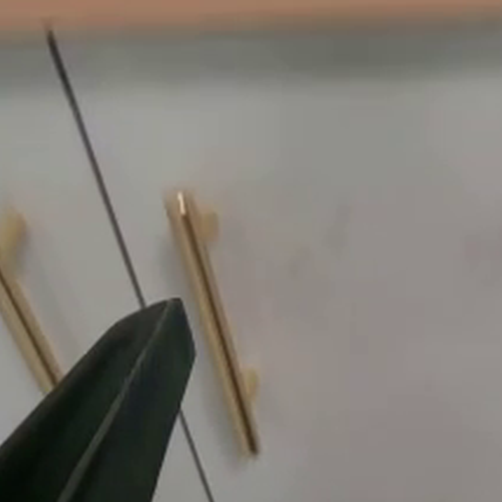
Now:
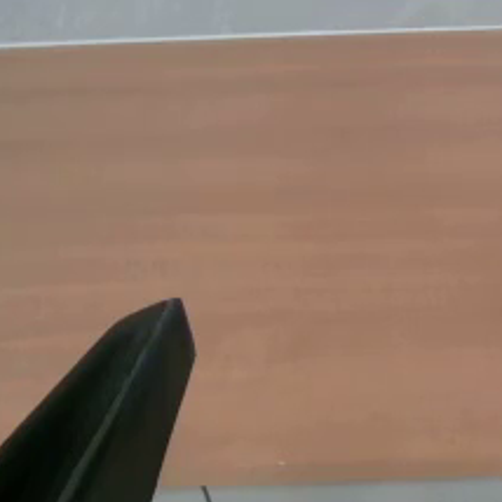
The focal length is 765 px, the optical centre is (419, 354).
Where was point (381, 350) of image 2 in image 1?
out of view
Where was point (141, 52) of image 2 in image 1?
out of view
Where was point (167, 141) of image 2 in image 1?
out of view
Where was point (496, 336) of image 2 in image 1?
out of view
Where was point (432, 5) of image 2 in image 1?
out of view
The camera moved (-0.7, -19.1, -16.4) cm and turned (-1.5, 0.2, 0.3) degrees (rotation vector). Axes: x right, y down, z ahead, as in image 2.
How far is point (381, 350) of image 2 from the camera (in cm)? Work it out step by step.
In image 1: out of view, so can't triangulate
Depth: about 46.6 cm
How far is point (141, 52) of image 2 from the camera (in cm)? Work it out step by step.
In image 1: out of view, so can't triangulate
Depth: about 80.0 cm
